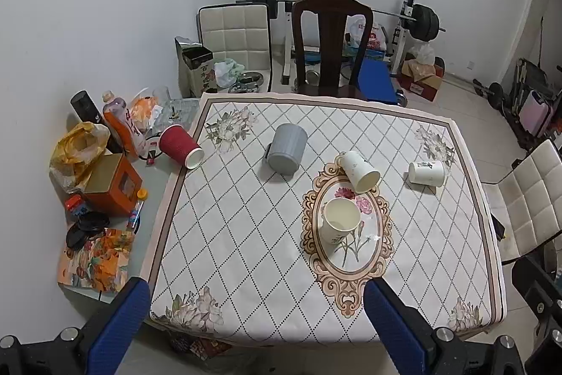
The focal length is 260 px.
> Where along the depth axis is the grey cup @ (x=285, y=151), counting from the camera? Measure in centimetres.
57.5
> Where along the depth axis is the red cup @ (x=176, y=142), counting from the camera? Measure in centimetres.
62.5
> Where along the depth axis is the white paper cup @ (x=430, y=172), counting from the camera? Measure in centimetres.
54.5
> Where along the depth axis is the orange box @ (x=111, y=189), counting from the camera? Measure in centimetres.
51.8
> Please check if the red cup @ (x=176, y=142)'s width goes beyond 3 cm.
yes
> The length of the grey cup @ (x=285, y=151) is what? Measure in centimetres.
12.5
